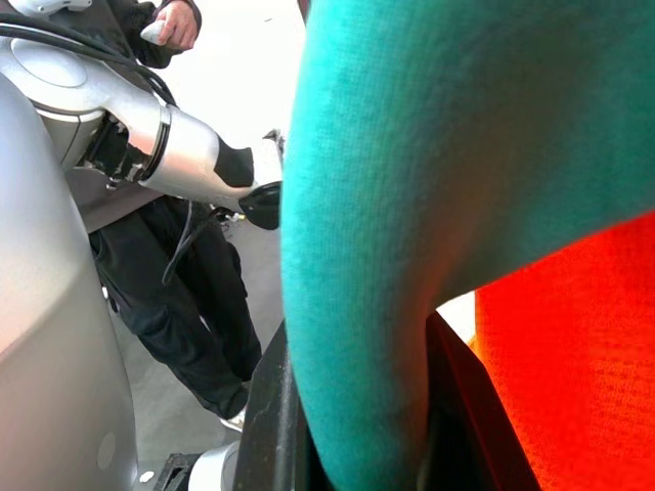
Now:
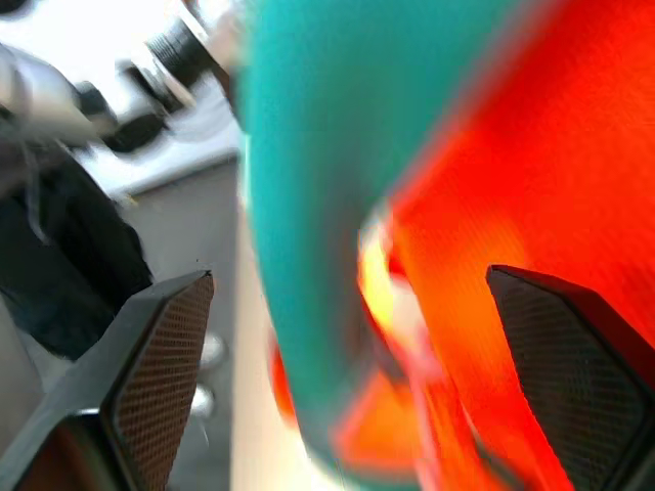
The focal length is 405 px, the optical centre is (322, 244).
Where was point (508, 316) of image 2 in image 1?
on the gripper
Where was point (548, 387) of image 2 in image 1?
on the gripper
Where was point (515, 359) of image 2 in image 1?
on the gripper
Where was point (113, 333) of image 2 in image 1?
on the gripper
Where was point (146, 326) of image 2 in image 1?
on the gripper
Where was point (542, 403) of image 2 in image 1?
on the gripper
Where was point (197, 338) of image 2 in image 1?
on the gripper
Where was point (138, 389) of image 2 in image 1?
on the gripper
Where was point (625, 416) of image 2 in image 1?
on the gripper
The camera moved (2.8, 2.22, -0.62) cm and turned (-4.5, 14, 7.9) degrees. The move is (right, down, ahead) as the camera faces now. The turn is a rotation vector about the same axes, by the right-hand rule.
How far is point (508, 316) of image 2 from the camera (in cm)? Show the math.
Match in image 1: it moves with the camera, so can't triangulate
Depth by eye ≈ 9.6 cm
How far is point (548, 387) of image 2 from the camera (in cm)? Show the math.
Match in image 1: it moves with the camera, so can't triangulate
Depth by eye ≈ 8.0 cm
